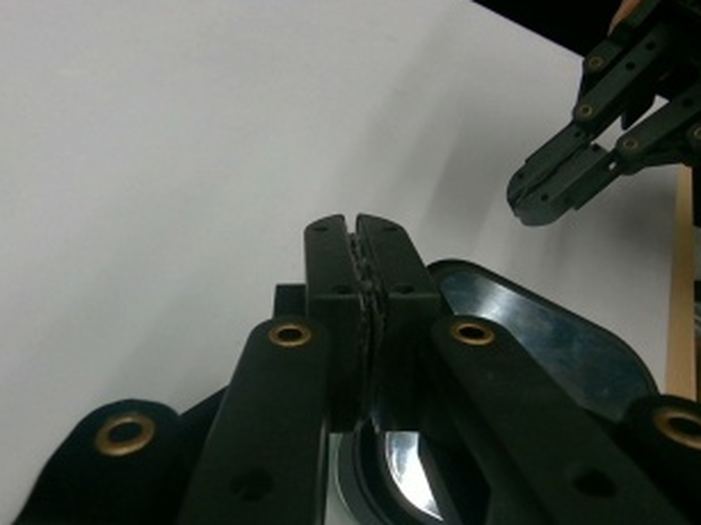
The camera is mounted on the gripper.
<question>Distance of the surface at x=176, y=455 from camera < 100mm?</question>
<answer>Yes.</answer>
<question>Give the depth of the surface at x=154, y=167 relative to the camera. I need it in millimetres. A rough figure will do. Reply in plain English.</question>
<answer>About 234mm from the camera.</answer>
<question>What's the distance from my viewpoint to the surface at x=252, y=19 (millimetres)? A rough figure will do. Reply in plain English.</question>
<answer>The depth is 321mm.</answer>
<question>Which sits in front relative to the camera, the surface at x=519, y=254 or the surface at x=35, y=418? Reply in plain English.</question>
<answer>The surface at x=35, y=418 is nearer the lens.</answer>
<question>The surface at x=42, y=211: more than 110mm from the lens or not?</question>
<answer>Yes.</answer>
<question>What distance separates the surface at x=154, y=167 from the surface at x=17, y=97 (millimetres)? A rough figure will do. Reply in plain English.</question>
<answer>I get 77mm.</answer>
